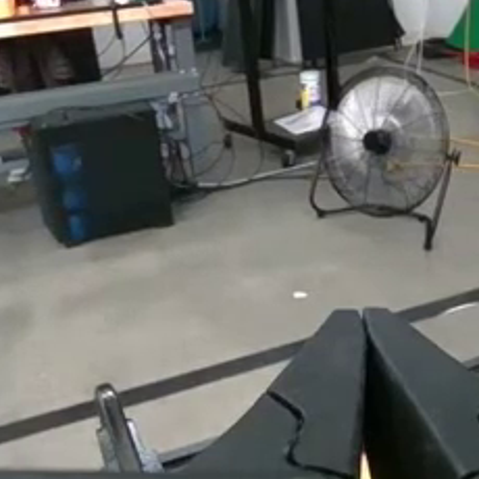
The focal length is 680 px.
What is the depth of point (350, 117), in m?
2.372
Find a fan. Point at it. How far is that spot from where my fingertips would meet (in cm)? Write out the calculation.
Where the fingertips would meet: at (356, 339), depth ≈ 11.0 cm
Fan: at (386, 155), depth ≈ 232.3 cm
Forward = object depth - fingertip depth = 232.3 - 11.0 = 221.3 cm
Right of the fingertips ≈ 30.9 cm
Down from the fingertips ≈ -24.9 cm
Distance = sqrt(forward^2 + right^2 + down^2) = sqrt(221.3^2 + 30.9^2 + (-24.9)^2) = 224.8 cm
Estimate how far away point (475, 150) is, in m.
3.136
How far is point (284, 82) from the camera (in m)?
3.833
